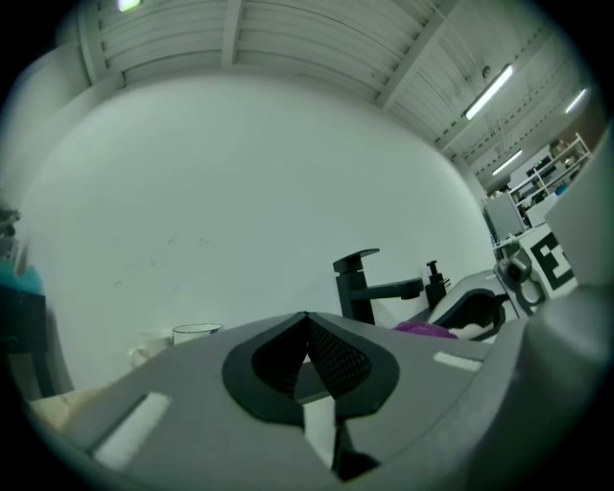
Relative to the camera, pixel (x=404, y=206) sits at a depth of 506 millimeters.
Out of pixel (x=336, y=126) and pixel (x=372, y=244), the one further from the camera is pixel (x=336, y=126).
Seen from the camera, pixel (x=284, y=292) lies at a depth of 267 millimeters.
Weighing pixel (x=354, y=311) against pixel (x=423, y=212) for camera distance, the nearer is pixel (x=354, y=311).
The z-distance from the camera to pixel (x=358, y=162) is 515 millimeters.
